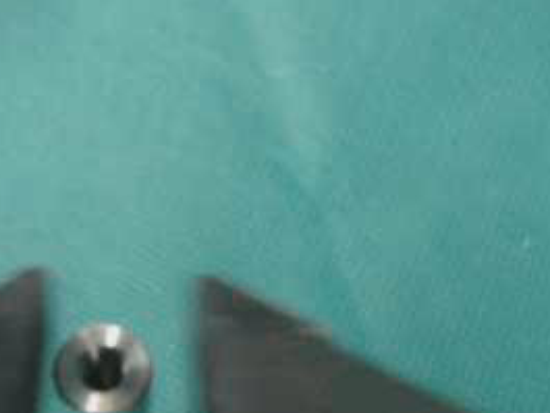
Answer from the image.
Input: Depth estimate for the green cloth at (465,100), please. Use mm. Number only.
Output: 240
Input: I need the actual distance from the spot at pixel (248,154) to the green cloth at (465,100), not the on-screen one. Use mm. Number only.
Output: 40
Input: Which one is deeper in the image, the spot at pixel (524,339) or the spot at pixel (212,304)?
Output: spot at pixel (524,339)
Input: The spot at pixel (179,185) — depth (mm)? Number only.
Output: 226
